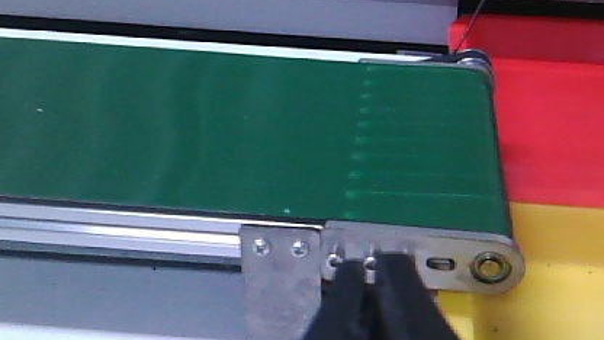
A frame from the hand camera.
How far must the arm move sideways so the gripper is aligned with the green conveyor belt? No need to be exact.
=> left by 5 inches
Quick one: depth of the green conveyor belt? No need to be exact.
=> ~14 inches
